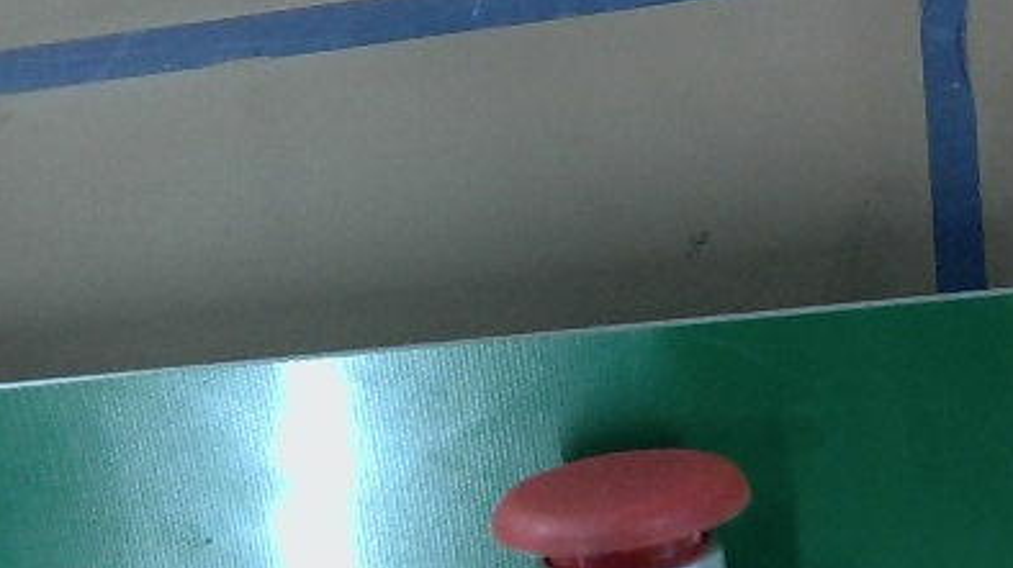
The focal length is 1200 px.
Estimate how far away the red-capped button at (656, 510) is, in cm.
18.9
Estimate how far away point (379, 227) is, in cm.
27.2
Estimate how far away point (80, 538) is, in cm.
21.4
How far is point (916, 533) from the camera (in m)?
0.194
